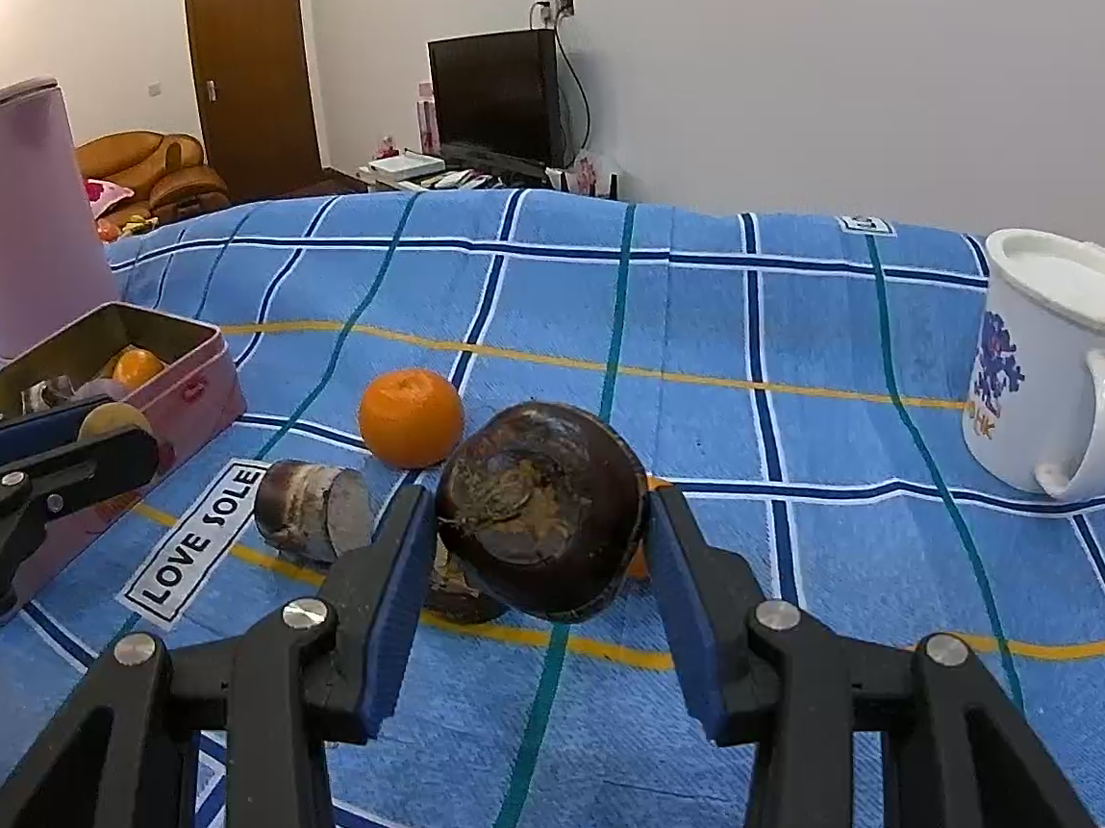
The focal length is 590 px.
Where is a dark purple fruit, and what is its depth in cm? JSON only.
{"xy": [541, 523], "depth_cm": 10.8}
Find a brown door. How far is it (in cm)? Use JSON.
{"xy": [251, 62], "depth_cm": 359.4}
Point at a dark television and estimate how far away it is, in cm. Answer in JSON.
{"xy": [496, 102], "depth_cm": 189.9}
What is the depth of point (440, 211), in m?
0.394
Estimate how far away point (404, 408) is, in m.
0.241
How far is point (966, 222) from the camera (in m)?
0.919
